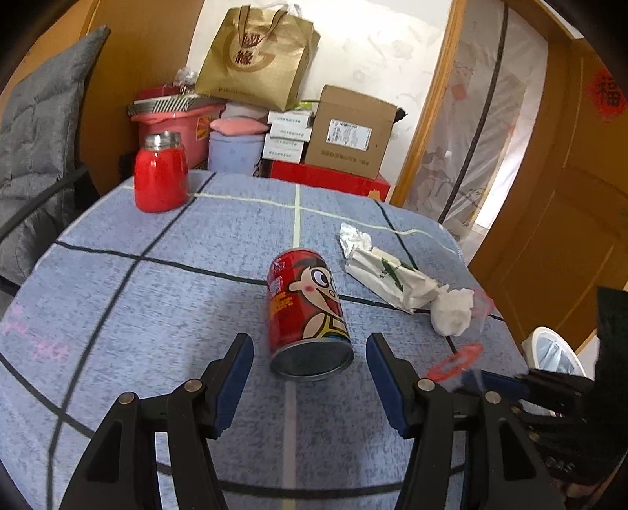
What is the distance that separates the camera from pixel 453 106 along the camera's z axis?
2.743 ft

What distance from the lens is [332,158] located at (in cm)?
68.4

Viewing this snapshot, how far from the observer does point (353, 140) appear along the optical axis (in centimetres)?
64.6

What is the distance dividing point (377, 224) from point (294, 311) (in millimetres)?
278

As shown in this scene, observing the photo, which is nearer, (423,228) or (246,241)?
(246,241)

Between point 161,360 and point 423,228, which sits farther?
point 423,228

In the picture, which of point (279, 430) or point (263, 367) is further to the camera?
point (263, 367)

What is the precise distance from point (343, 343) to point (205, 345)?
9.4 cm

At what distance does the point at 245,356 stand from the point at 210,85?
0.751m

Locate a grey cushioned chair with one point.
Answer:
(35, 129)

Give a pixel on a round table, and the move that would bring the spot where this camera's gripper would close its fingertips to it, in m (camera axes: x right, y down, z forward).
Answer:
(165, 298), offset (-0.119, -0.015, 0.041)

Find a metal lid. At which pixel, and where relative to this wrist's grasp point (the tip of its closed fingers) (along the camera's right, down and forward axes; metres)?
(162, 141), offset (-0.189, -0.205, 0.099)

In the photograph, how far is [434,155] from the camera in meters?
1.024

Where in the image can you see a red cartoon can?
(306, 310)

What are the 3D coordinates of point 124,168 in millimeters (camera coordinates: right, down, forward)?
(-572, -324, 519)

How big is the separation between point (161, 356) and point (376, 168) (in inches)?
30.27

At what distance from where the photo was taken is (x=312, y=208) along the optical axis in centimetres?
35.3

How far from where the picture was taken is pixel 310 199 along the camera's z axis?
378mm

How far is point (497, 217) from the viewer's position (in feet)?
3.790

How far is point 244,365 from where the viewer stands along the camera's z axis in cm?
10.2

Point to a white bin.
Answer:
[553, 353]

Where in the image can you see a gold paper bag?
[257, 59]

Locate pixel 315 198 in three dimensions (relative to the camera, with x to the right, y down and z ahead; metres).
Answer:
(0.007, -0.125, 0.385)
